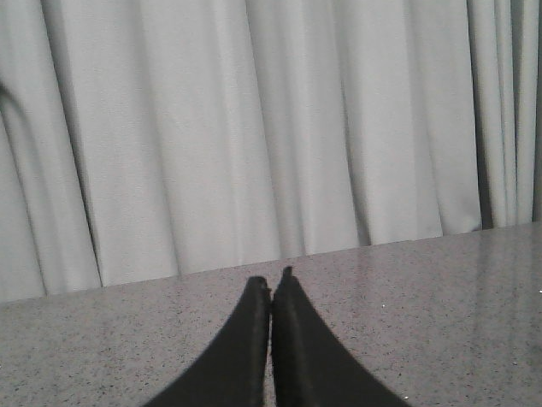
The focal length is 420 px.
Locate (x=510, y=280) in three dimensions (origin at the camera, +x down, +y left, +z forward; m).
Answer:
(0.097, -0.304, 0.542)

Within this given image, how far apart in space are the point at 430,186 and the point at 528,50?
288 mm

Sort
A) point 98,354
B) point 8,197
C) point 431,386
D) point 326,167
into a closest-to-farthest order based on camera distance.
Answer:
point 431,386 → point 98,354 → point 8,197 → point 326,167

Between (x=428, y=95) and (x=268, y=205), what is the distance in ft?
1.097

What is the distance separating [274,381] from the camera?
106 mm

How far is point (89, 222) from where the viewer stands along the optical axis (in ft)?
1.939

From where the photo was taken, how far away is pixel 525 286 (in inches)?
20.61

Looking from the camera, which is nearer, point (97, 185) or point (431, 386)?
point (431, 386)

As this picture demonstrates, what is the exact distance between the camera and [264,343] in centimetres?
8.2

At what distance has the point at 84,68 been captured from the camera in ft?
1.725

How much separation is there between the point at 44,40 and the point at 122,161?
6.74 inches

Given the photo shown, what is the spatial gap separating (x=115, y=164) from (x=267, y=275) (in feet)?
0.840

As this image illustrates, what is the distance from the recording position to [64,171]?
55.2cm

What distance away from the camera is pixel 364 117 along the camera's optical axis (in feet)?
2.153

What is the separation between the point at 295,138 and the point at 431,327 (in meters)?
0.319

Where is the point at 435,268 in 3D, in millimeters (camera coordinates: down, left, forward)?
(90, -228, 589)

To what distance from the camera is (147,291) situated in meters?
0.578

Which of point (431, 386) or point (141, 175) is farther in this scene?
point (141, 175)

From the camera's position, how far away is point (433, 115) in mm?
712

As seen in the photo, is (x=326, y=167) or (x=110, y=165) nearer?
(x=110, y=165)

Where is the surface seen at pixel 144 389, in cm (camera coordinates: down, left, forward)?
(16.2, 11.0, 37.8)

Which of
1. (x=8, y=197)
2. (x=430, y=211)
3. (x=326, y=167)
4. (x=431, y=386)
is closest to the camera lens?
(x=431, y=386)

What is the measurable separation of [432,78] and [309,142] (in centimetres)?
25.5
